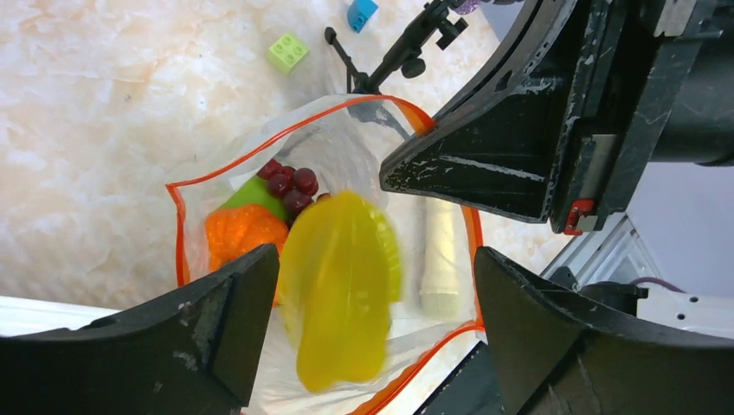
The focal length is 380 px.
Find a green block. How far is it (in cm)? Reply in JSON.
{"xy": [289, 51], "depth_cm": 42.7}
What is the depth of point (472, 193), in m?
0.175
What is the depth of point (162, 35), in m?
0.386
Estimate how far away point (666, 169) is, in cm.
60.4
